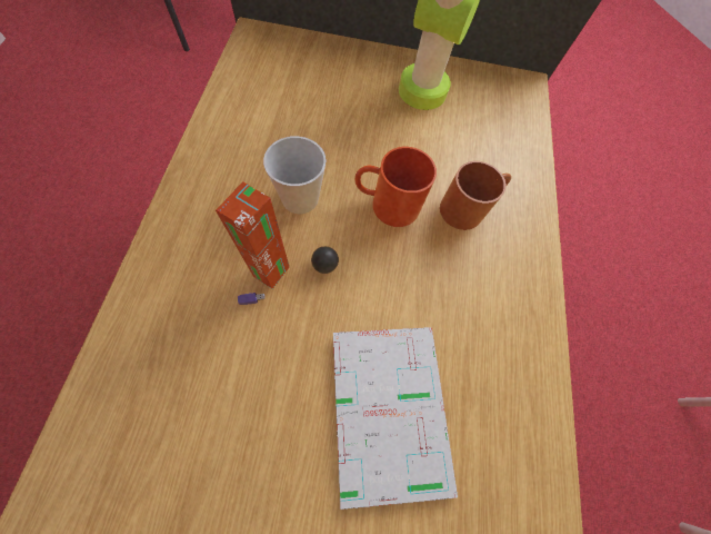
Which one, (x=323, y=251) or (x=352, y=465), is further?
(x=323, y=251)

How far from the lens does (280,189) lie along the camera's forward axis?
50.8 cm

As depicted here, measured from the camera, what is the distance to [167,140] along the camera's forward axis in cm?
145.1

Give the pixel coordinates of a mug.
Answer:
(477, 186)

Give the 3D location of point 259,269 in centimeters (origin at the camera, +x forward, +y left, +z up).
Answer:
(46.4, 13.1, -0.4)

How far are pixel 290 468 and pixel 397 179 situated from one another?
0.47 meters

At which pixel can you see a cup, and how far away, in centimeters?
(296, 168), 56.9 centimeters

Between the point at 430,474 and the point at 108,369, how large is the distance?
453 millimetres

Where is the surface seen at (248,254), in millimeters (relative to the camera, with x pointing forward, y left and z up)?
(427, 134, 16)

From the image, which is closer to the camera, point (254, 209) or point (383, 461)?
point (254, 209)

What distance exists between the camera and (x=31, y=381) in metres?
1.06

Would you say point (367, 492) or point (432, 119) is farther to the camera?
point (432, 119)

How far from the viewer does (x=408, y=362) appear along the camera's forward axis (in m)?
0.49

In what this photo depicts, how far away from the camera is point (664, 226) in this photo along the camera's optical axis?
1.47 metres

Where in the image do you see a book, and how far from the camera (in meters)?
(390, 418), 0.457 meters

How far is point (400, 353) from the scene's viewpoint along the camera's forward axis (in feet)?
1.61

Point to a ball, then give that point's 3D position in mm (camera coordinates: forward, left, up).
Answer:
(324,259), at (507, 45, 11)

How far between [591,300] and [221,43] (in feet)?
6.71

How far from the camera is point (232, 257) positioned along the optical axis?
0.54 meters

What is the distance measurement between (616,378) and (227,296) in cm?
135.3

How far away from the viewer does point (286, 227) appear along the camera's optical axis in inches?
22.38
